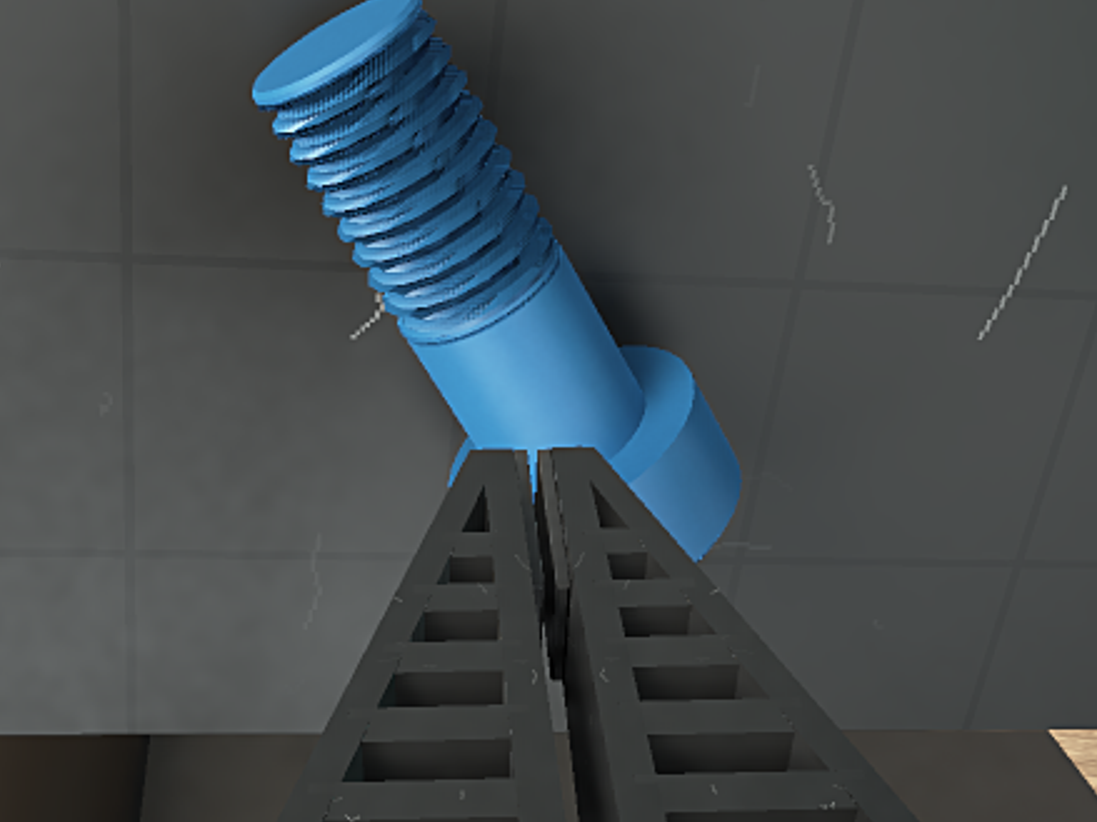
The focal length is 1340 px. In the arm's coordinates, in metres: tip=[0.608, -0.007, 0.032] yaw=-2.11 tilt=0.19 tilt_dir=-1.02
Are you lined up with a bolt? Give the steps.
Bolt: at (486, 268)
Spot straight below the gripper: (494, 387)
Gap right in the picture ~ 0.000 m
Gap up in the picture ~ 0.013 m
Picture right, in the arm's axes = (cos(yaw), sin(yaw)) = (cos(-2.11), sin(-2.11)) = (-0.513, -0.858)
Picture up, in the arm's axes = (-sin(yaw), cos(yaw)) = (0.858, -0.513)
Move = gap right * picture right + gap up * picture up = 0.000 * (-0.513, -0.858) + 0.013 * (0.858, -0.513) = (0.011, -0.007) m
Goal = tip + move = (0.608, -0.007) + (0.011, -0.007) = (0.619, -0.014) m
Distance to move = sqrt(0.011**2 + (-0.007)**2) = 0.013 m
Lined up (within 0.02 m)? 0.013 < 0.02, so yes
